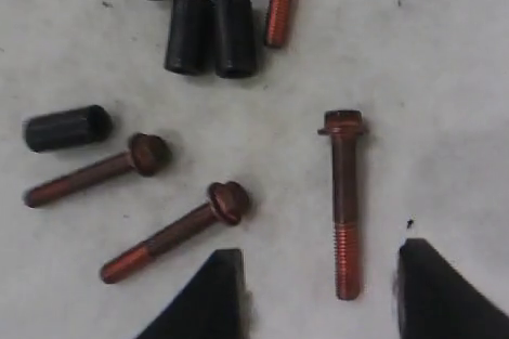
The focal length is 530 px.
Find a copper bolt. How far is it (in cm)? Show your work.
Pixel: (344, 127)
Edges: (342, 111), (342, 299)
Size in pixels = 299 − 111 = 188 px
True size ≈ 7.2 cm
Depth = focal length × true size ÷ size in pixels = 530 × 7.2 ÷ 188 = 20.3 cm
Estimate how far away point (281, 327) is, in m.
0.21
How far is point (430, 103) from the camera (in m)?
0.21
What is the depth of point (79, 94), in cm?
24.7
